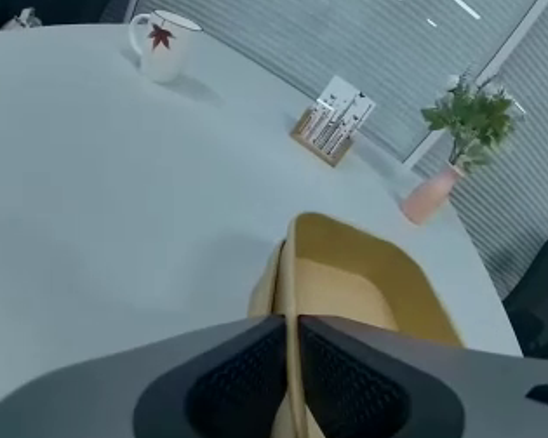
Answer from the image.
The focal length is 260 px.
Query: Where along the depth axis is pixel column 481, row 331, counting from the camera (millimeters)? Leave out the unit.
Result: 321
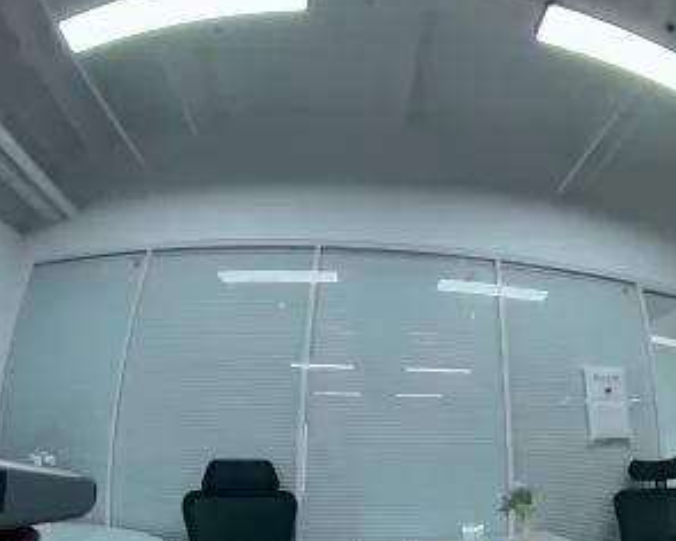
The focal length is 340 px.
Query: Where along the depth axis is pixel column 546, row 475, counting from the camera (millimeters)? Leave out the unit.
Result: 1359
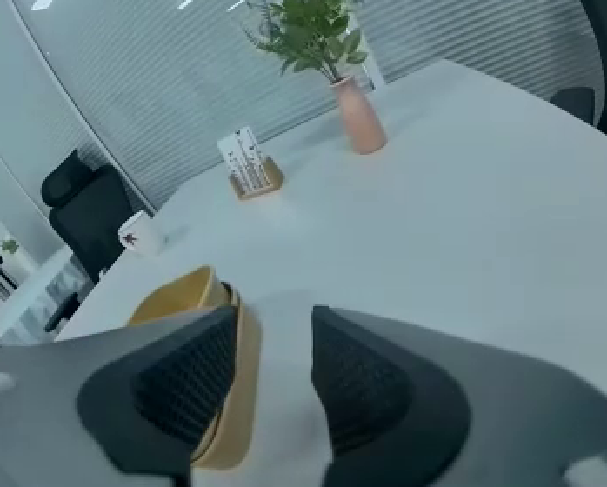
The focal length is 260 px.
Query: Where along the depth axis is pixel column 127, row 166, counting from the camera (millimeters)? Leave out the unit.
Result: 961
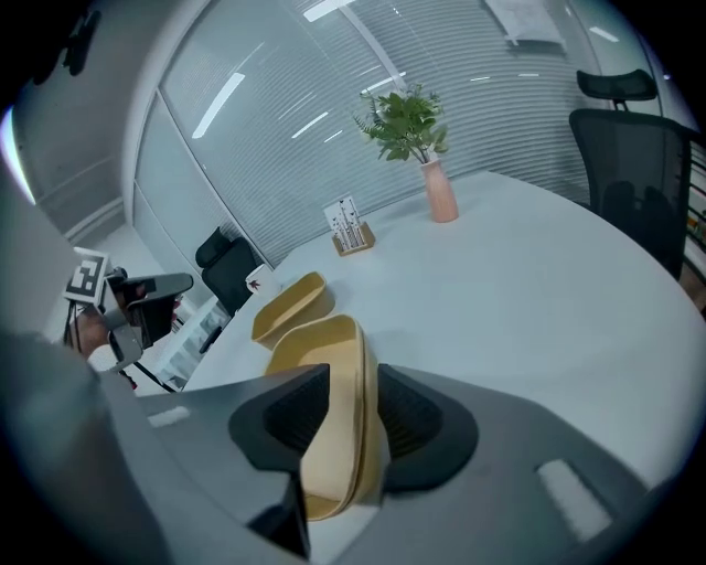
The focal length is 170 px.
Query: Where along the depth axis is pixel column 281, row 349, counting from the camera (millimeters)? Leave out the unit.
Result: 182
